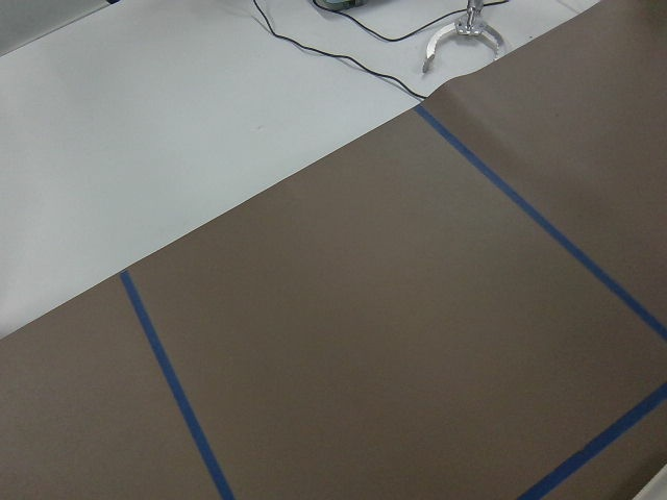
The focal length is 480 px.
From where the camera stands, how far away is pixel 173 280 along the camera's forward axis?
1.697 ft

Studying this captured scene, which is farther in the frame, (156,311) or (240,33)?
(240,33)

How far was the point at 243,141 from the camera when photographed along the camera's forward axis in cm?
74.6

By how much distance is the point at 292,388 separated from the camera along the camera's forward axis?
0.447 m

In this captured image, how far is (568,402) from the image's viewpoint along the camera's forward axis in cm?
41.3

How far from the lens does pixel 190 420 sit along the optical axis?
443 mm

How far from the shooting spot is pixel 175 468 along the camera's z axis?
424mm

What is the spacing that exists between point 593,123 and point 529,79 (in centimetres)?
9.6

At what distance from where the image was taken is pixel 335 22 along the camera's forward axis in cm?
86.2

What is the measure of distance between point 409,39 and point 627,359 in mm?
615

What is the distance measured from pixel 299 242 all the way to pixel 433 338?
0.567 ft

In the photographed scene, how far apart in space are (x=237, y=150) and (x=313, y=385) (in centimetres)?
42.3

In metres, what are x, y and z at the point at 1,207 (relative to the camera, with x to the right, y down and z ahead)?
(-0.506, -0.069, 0.735)

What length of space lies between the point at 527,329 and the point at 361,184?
0.233m

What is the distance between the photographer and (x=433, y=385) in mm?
434

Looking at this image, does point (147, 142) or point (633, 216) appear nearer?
point (633, 216)

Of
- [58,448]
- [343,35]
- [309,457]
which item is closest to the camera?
[309,457]

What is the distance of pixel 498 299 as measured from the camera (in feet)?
1.527

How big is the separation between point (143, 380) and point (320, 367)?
172mm

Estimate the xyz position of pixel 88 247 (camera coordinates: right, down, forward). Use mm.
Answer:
(-345, -8, 680)

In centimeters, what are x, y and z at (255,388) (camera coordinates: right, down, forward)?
(-7.3, 12.6, 45.1)

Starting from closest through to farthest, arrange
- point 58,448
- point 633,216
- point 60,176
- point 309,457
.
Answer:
point 309,457 < point 58,448 < point 633,216 < point 60,176

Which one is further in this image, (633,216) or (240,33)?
(240,33)
